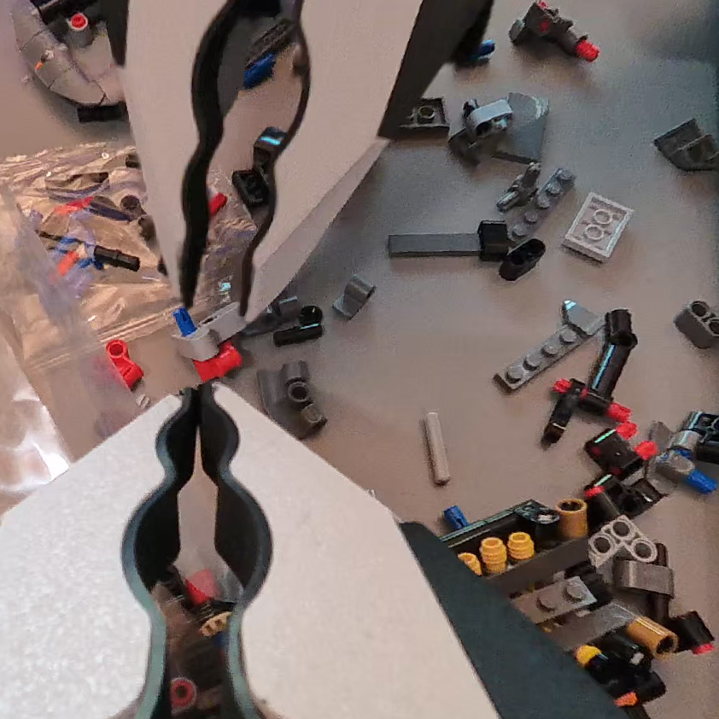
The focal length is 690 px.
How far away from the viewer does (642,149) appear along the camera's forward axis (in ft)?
1.02

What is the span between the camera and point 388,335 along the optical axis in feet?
0.82

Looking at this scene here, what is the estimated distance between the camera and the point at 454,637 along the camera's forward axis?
0.258ft

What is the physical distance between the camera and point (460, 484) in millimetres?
226

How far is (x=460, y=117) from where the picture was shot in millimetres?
306

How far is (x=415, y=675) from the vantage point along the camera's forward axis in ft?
0.24

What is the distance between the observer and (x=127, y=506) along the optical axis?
0.09 m

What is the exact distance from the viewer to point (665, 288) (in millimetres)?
278
